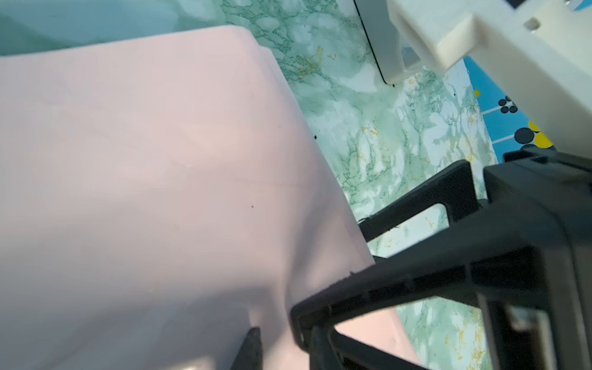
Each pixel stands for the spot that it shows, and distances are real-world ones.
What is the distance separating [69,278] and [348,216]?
0.10 m

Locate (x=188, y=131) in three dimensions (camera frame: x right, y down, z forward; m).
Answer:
(-0.037, -0.018, 0.101)

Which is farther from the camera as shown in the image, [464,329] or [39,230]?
[464,329]

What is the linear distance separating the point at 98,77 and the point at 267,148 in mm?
65

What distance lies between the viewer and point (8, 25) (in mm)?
124

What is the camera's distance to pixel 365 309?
9.2 centimetres

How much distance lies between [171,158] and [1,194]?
0.138 ft

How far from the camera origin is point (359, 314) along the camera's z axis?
93mm

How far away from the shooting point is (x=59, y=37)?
0.14 m

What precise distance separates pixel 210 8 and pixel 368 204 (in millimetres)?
199

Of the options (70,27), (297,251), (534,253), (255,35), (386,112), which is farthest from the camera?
(386,112)

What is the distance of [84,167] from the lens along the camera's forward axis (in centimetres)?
8.3

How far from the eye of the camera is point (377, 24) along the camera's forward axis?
1.043 ft

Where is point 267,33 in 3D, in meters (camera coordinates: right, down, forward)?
(-0.023, -0.112, 0.231)

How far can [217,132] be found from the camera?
105 mm

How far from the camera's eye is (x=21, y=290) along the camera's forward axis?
67 mm

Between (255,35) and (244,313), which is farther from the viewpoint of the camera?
(255,35)

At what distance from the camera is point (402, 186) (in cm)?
32.2

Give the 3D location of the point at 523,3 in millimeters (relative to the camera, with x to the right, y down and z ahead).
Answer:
(63, -48, 86)

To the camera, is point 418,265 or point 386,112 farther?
point 386,112

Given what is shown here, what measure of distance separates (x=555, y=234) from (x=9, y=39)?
0.20 meters

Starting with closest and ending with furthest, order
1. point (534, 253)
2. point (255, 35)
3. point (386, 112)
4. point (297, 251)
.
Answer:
1. point (534, 253)
2. point (297, 251)
3. point (255, 35)
4. point (386, 112)

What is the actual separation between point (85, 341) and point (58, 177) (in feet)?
0.14
